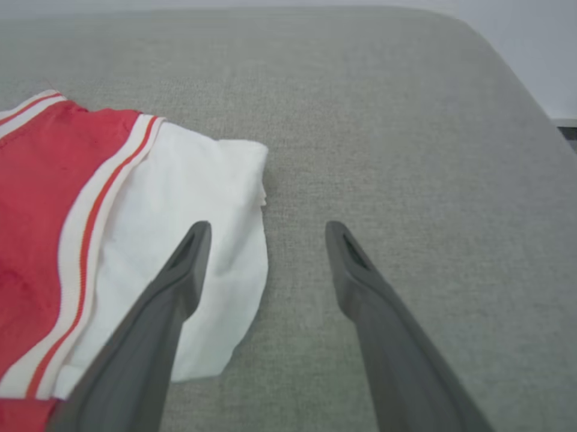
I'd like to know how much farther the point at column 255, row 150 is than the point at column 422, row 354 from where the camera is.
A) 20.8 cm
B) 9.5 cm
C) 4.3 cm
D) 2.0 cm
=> B
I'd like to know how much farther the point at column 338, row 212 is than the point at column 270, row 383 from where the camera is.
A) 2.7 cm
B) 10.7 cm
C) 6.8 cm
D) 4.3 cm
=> D
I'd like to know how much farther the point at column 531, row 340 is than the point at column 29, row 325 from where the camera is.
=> 2.5 cm
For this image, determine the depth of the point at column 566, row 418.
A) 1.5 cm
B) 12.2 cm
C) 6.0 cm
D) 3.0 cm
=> B
